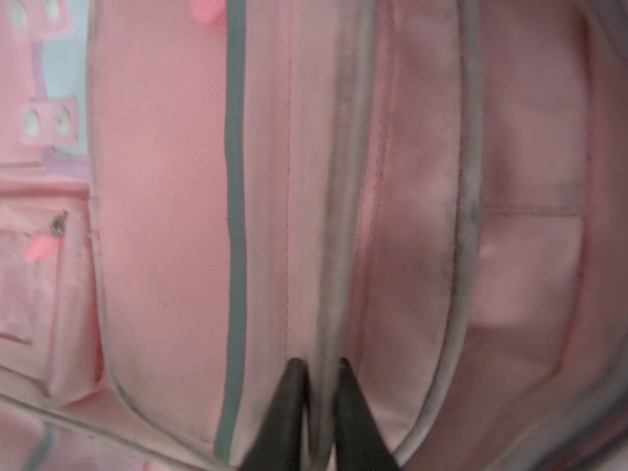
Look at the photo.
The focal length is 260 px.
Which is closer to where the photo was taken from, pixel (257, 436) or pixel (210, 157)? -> Pixel (257, 436).
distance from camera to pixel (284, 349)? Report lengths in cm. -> 11.9 cm.
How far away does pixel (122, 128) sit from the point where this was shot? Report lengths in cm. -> 12.5 cm.
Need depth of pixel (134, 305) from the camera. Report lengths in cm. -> 13.8 cm.
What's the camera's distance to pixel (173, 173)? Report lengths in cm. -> 11.8 cm.
